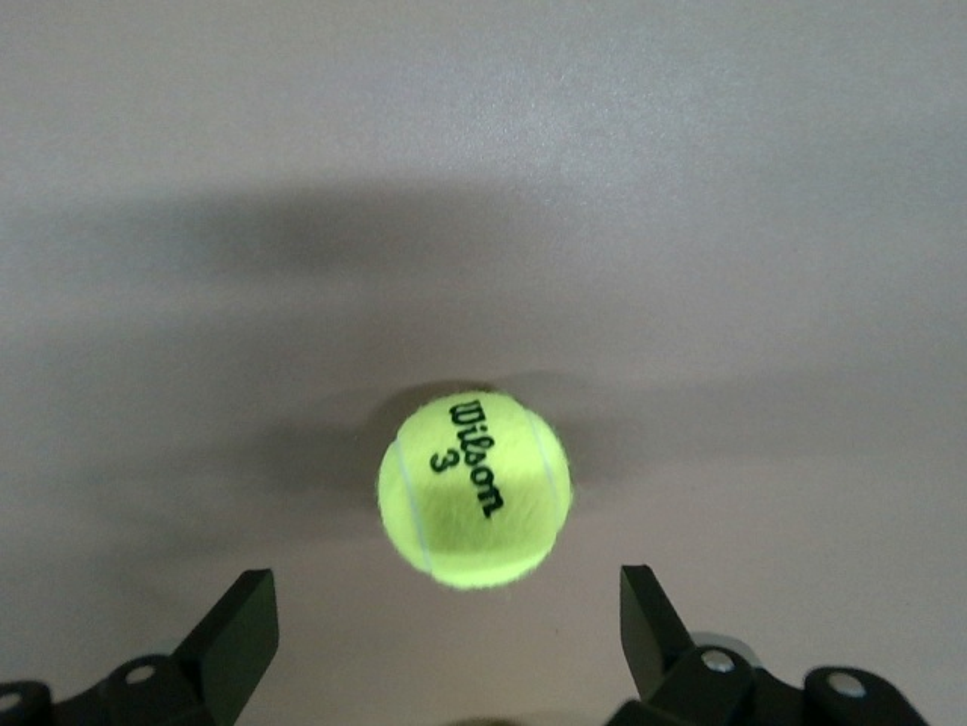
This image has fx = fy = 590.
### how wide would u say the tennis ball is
about 6.3 centimeters

